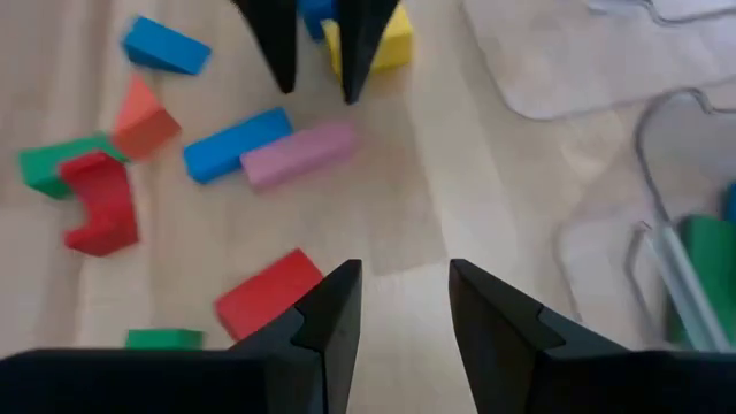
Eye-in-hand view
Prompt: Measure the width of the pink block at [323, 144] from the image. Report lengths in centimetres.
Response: 2.6 cm

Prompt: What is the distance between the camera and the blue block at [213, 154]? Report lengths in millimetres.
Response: 252 mm

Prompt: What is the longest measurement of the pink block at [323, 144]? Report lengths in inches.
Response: 3.0 in

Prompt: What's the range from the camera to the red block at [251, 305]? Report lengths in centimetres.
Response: 21.1 cm

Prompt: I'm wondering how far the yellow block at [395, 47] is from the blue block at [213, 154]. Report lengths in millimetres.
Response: 149 mm

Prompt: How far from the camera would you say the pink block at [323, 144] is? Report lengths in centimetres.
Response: 25.0 cm

